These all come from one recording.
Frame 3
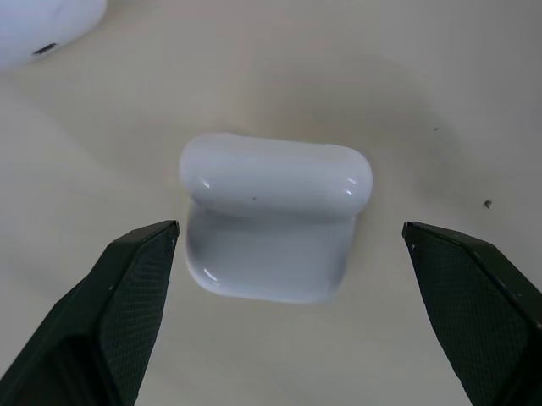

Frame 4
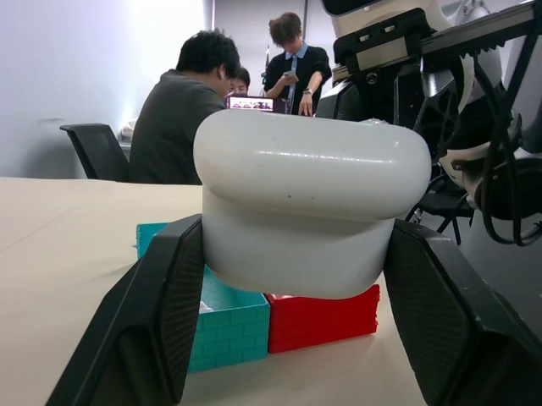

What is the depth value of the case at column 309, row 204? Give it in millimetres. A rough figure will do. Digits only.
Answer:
75
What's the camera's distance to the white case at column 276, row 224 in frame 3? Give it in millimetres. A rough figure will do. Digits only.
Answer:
99
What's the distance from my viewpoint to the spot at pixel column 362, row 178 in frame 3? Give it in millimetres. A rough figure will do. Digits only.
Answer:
95
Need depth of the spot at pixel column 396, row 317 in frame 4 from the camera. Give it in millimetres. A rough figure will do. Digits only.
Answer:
88
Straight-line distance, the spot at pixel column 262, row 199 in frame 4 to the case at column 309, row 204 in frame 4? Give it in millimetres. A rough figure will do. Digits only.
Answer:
11
